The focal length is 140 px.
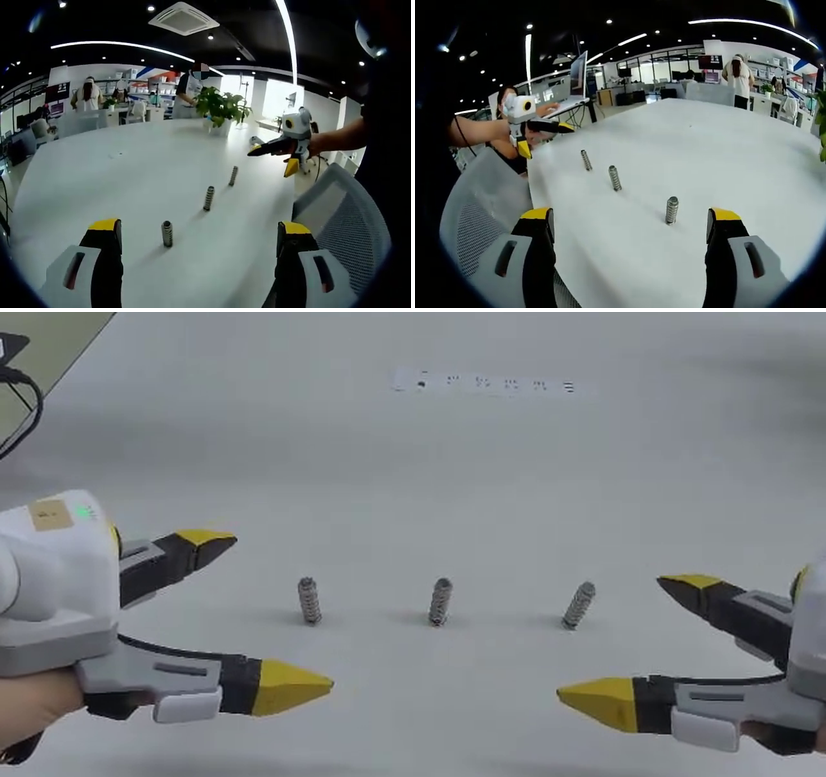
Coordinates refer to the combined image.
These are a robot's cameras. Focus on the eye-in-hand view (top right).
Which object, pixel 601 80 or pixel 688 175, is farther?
pixel 601 80

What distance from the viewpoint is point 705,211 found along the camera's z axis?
18.9 centimetres

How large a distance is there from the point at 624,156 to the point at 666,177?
5.65 inches

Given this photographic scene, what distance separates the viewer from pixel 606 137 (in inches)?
21.22

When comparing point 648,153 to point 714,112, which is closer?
point 648,153

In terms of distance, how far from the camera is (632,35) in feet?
12.332

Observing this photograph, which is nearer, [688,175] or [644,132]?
[688,175]

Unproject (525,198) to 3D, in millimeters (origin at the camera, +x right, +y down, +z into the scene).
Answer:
(-265, 126, 270)

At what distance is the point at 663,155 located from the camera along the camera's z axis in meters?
0.363

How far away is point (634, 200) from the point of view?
9.65 inches

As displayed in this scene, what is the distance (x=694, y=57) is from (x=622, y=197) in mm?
6192

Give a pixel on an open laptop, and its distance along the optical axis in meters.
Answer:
[576,74], 0.662 meters

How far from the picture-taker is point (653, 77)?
5412 millimetres

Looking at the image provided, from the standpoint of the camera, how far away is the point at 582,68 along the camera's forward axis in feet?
1.804

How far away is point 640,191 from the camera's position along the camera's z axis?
263mm

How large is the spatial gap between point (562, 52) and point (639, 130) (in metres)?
5.615

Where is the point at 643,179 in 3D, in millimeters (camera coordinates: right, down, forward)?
(37, 63, 295)

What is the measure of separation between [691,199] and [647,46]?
666.0 centimetres
